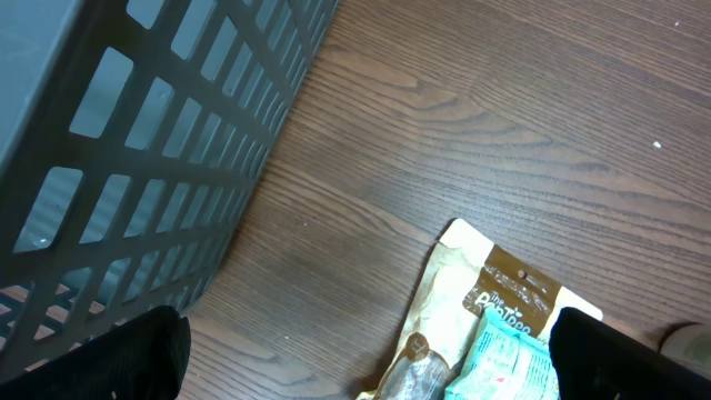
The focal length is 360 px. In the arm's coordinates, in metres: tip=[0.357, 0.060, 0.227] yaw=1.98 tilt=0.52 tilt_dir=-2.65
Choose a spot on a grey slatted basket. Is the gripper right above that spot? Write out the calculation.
Grey slatted basket: pixel (179, 155)
Spot straight below the gripper: (367, 254)
Gap right in the picture ≈ -0.086 m
Gap up in the picture ≈ 0.058 m
Picture right, in the arm's axes = (cos(yaw), sin(yaw)) = (cos(1.98), sin(1.98)) = (-0.398, 0.917)
Picture up, in the arm's axes = (-sin(yaw), cos(yaw)) = (-0.917, -0.398)
Move = gap right * picture right + gap up * picture up = -0.086 * (-0.398, 0.917) + 0.058 * (-0.917, -0.398) = (-0.019, -0.102) m
Target = tip + move = (0.357, 0.060) + (-0.019, -0.102) = (0.338, -0.042) m
Distance to move = sqrt((-0.019)^2 + (-0.102)^2) = 0.104 m
Lined up (within 0.02 m)? 0.104 >= 0.02, so no
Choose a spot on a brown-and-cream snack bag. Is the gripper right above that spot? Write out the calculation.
Brown-and-cream snack bag: pixel (478, 278)
Spot straight below the gripper: (367, 254)
Gap right in the picture ≈ 0.096 m
Gap up in the picture ≈ -0.019 m
Picture right, in the arm's axes = (cos(yaw), sin(yaw)) = (cos(1.98), sin(1.98)) = (-0.398, 0.917)
Picture up, in the arm's axes = (-sin(yaw), cos(yaw)) = (-0.917, -0.398)
Move = gap right * picture right + gap up * picture up = 0.096 * (-0.398, 0.917) + (-0.019) * (-0.917, -0.398) = (-0.021, 0.096) m
Target = tip + move = (0.357, 0.060) + (-0.021, 0.096) = (0.336, 0.156) m
Distance to move = sqrt((-0.021)^2 + 0.096^2) = 0.098 m
Lined up (within 0.02 m)? 0.098 >= 0.02, so no
